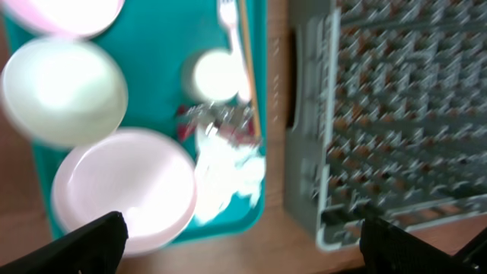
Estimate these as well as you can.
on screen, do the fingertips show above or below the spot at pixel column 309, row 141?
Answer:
below
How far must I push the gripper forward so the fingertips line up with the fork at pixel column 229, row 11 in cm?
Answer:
30.4 cm
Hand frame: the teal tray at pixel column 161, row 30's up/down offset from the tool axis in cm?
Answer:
5.7 cm up
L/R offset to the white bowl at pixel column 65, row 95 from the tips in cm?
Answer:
21.9 cm left
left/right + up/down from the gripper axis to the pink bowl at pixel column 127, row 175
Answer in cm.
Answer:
16.5 cm left and 12.9 cm down
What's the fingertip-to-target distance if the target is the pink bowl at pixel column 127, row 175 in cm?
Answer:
30.3 cm
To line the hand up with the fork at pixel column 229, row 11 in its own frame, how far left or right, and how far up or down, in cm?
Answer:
2.0 cm left and 8.0 cm up
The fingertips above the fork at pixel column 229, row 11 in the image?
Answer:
no
